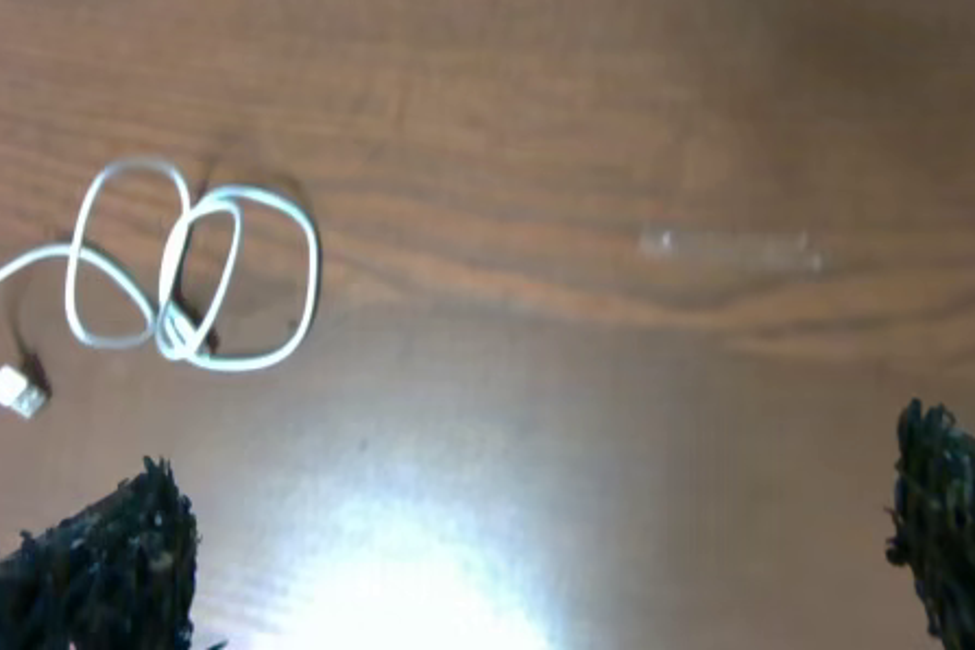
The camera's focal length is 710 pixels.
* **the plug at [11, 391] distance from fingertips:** 0.367 metres
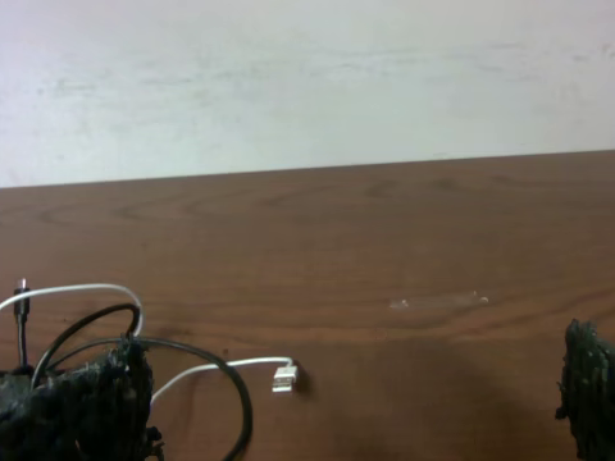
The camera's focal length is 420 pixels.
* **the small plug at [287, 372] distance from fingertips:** 0.225 metres
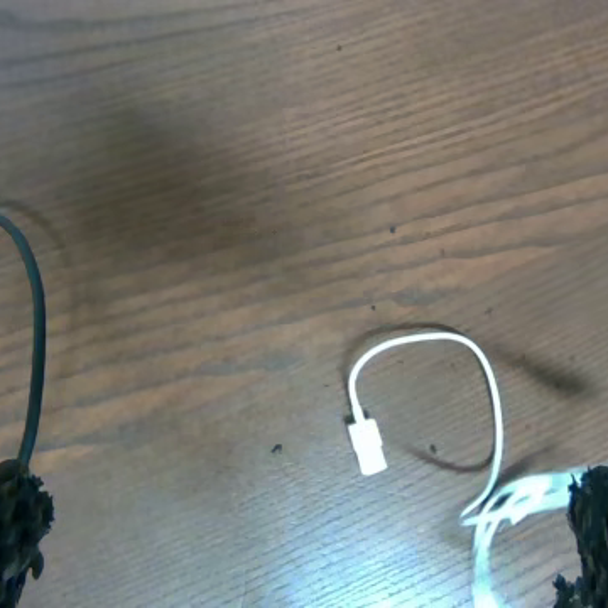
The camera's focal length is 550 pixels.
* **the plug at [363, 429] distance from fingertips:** 0.191 metres
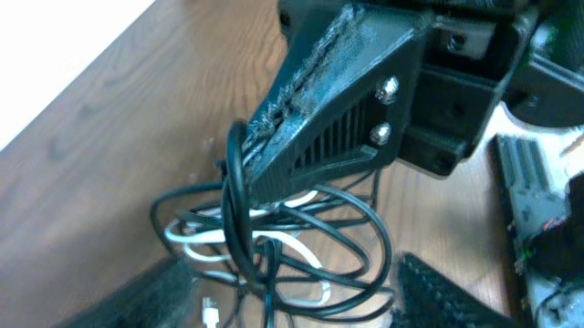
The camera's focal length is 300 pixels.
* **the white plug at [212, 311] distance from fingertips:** 0.279 metres
